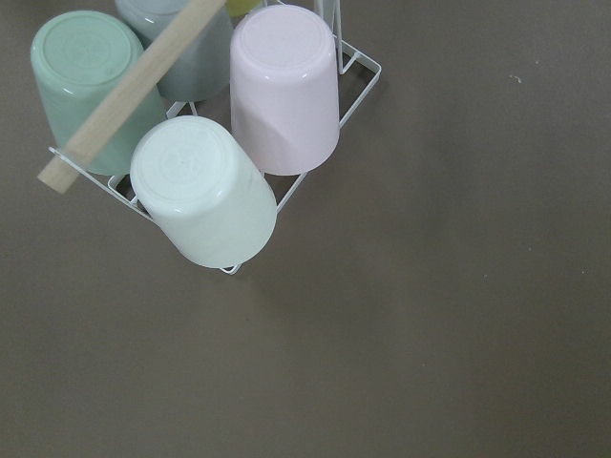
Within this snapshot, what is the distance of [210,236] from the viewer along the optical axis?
9.48 inches

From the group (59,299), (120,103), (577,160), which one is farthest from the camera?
(577,160)

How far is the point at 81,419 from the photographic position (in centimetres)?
34.6

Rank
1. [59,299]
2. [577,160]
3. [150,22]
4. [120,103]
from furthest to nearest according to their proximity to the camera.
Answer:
[577,160] → [59,299] → [150,22] → [120,103]

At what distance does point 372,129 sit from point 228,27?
161 mm

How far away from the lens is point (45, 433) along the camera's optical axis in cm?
34.4

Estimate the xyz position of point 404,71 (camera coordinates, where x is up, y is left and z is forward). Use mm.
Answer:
(147, -90, 406)

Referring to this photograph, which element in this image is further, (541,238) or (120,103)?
(541,238)

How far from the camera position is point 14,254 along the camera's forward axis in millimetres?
369

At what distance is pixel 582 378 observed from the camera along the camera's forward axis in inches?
14.13

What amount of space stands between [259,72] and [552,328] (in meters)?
0.311

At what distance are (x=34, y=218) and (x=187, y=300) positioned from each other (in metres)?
0.148

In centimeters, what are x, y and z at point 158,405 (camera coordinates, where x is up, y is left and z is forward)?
(-13.7, 11.5, 34.9)

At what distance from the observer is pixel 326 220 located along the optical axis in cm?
37.9

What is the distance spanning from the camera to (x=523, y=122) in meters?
0.399

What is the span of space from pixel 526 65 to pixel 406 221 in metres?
0.190

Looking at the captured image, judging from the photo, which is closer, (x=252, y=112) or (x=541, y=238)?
(x=252, y=112)

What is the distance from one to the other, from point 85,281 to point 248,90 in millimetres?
229

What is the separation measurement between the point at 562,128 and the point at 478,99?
0.079m

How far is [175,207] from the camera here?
0.214 meters

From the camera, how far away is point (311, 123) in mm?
259

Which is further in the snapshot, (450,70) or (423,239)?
(450,70)

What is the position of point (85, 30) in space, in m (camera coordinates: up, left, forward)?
(0.106, 0.116, 0.232)
